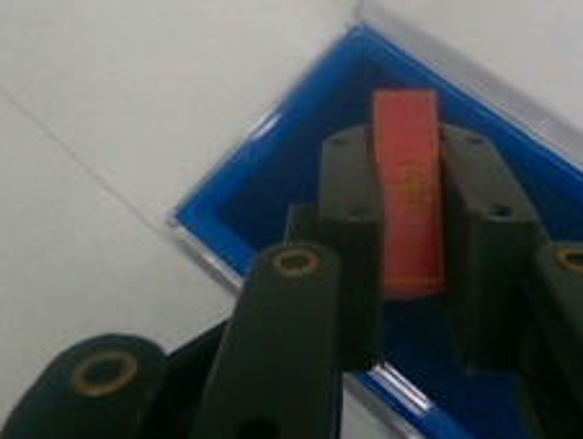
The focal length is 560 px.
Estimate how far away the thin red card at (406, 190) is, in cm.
9.9
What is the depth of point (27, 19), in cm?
20.3
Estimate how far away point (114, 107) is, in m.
0.188
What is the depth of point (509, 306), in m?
0.076
